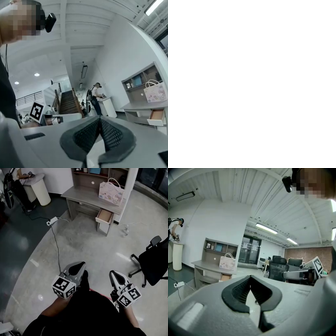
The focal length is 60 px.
Work out how far the surface at (100, 62) is from the camera's viewpoint. In feet, please.
Approx. 7.9 ft.

Work out how far the surface at (90, 73) is from the camera's viewpoint. In feet, please.
Approx. 12.6 ft.

Work out how far the surface at (127, 53) is from the camera's viewpoint. In feet, please.
Approx. 3.6 ft.

Work out how far the surface at (130, 125) is from the camera's viewpoint. In feet, please.
Approx. 0.2 ft.

Work out how far the surface at (57, 44) is from the camera's viewpoint. In feet, please.
Approx. 4.8 ft.

Work out how far the surface at (47, 60) is from the camera's viewpoint. In feet, please.
Approx. 8.5 ft.

How far off is the surface at (159, 75) from whoever took this picture? In feet, please.
Approx. 1.6 ft.

How far are the surface at (47, 60) and the surface at (100, 62) from each other? In feet, please.
Approx. 7.5 ft.

